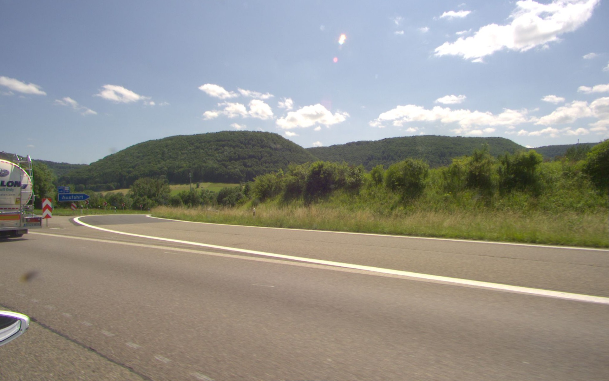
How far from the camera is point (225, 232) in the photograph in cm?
1467

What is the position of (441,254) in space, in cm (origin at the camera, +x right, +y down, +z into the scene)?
(370, 152, 845)

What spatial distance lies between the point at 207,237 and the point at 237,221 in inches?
302

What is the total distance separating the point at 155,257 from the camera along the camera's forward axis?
8122 millimetres

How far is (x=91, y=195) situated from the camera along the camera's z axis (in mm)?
42631

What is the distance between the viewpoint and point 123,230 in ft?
52.1

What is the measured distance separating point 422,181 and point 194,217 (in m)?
19.4

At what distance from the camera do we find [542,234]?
10.5 meters

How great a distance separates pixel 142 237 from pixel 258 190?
27.2 metres

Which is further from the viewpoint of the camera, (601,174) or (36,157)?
(601,174)

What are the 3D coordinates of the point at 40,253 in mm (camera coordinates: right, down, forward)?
(-7494, 1555, 8833)

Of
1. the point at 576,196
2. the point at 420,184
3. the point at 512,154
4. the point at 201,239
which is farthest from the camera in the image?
the point at 420,184

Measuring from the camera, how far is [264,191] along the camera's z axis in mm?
38155

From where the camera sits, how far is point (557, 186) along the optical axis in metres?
22.0

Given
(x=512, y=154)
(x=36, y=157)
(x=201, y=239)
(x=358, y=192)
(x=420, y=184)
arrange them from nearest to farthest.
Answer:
(x=201, y=239) → (x=36, y=157) → (x=512, y=154) → (x=420, y=184) → (x=358, y=192)

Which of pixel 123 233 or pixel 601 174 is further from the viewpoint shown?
pixel 601 174

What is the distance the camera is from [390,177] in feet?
96.2

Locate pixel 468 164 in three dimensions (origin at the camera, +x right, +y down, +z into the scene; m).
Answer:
(13.64, -2.51, 25.94)

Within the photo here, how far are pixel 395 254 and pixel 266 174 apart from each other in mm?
31237

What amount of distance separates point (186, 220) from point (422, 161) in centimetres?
2031

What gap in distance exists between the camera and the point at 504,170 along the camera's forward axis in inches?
1001

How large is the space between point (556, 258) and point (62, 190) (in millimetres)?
50190

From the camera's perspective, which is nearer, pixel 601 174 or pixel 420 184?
pixel 601 174
